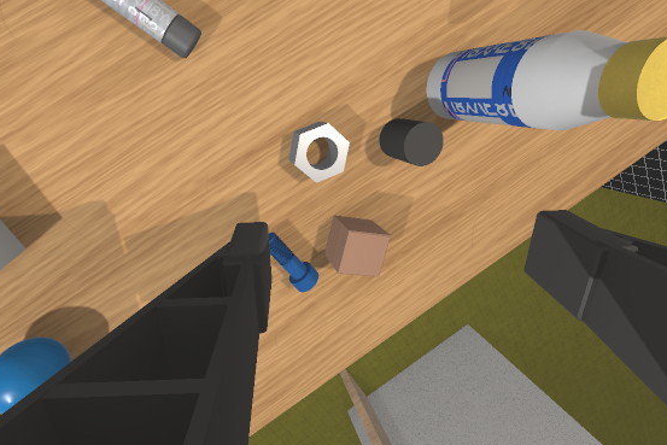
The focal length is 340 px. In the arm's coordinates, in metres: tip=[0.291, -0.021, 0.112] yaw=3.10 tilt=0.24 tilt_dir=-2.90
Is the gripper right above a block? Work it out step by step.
Block: pixel (356, 246)
Spot straight below the gripper: (296, 163)
Error right in the picture ≈ 0.033 m
Error up in the picture ≈ -0.055 m
Picture right, in the arm's axes = (cos(yaw), sin(yaw)) = (cos(3.10), sin(3.10)) = (-0.999, 0.042)
Picture up, in the arm's axes = (-sin(yaw), cos(yaw)) = (-0.042, -0.999)
Move = error right × picture right + error up × picture up = 0.033 × (-0.999, 0.042) + (-0.055) × (-0.042, -0.999) = (-0.031, 0.056) m
New position = tip + move = (0.291, -0.021) + (-0.031, 0.056) = (0.260, 0.035) m
Distance to move = √((-0.031)² + 0.056²) = 0.064 m
Lined up (within 0.02 m)? 0.064 ≥ 0.02, so no
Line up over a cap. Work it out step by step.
Cap: pixel (411, 141)
Spot straight below the gripper: (296, 163)
Error right in the picture ≈ 0.067 m
Error up in the picture ≈ 0.010 m
Picture right, in the arm's axes = (cos(yaw), sin(yaw)) = (cos(3.10), sin(3.10)) = (-0.999, 0.042)
Picture up, in the arm's axes = (-sin(yaw), cos(yaw)) = (-0.042, -0.999)
Move = error right × picture right + error up × picture up = 0.067 × (-0.999, 0.042) + 0.010 × (-0.042, -0.999) = (-0.067, -0.007) m
New position = tip + move = (0.291, -0.021) + (-0.067, -0.007) = (0.224, -0.028) m
Distance to move = √((-0.067)² + (-0.007)²) = 0.067 m
Lined up to begin with (within 0.02 m)? 0.067 ≥ 0.02, so no
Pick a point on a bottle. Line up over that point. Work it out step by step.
Bottle: pixel (560, 81)
Spot straight below the gripper: (296, 163)
Error right in the picture ≈ 0.099 m
Error up in the picture ≈ 0.041 m
Picture right, in the arm's axes = (cos(yaw), sin(yaw)) = (cos(3.10), sin(3.10)) = (-0.999, 0.042)
Picture up, in the arm's axes = (-sin(yaw), cos(yaw)) = (-0.042, -0.999)
Move = error right × picture right + error up × picture up = 0.099 × (-0.999, 0.042) + 0.041 × (-0.042, -0.999) = (-0.101, -0.037) m
New position = tip + move = (0.291, -0.021) + (-0.101, -0.037) = (0.190, -0.058) m
Distance to move = √((-0.101)² + (-0.037)²) = 0.108 m
Lined up to begin with (within 0.02 m)? 0.108 ≥ 0.02, so no
